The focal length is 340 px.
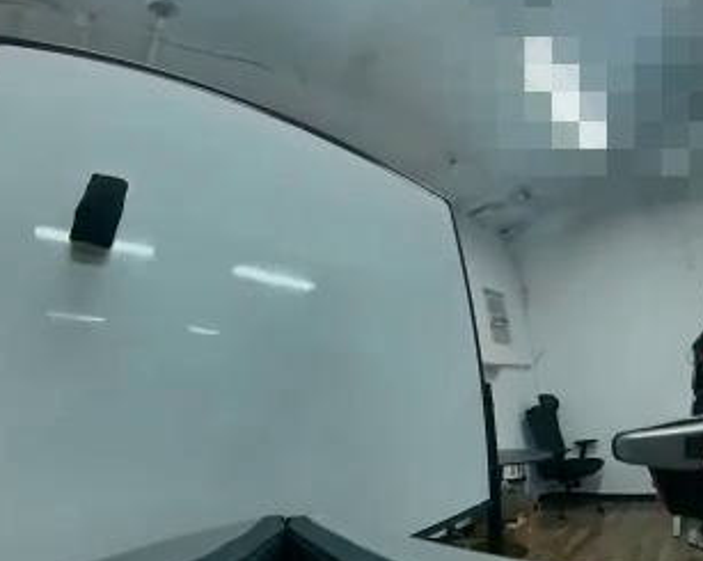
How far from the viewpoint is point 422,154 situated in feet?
9.92

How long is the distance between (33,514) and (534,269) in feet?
14.55

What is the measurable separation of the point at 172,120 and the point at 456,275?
0.79 meters

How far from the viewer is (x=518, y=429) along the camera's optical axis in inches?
122.47

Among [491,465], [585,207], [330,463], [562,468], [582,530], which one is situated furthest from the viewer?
[585,207]

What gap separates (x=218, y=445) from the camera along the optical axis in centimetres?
38.6

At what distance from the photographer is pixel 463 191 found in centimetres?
351.4

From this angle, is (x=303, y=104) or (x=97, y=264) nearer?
(x=97, y=264)

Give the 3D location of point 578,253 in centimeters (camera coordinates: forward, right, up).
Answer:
(357.1, 243.3, 36.0)

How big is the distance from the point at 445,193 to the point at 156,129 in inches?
130.62

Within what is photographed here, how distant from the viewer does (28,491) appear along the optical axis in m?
0.22

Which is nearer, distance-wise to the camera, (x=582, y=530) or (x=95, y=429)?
(x=95, y=429)

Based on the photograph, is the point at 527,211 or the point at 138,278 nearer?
the point at 138,278

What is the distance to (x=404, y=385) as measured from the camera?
2.210 feet

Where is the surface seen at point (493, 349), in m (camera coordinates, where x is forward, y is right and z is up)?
(3.194, 1.348, -0.609)

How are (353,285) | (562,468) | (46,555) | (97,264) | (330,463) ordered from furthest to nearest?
(562,468)
(353,285)
(330,463)
(97,264)
(46,555)

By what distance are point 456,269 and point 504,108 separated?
8.177 feet

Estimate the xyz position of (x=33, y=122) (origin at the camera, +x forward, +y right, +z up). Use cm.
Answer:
(36.2, -43.6, 25.5)

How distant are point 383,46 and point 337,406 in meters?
2.49

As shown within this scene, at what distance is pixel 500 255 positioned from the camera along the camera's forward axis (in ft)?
12.86

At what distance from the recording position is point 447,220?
3.475 ft

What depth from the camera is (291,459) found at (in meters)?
0.45

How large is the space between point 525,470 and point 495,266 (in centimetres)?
207.7
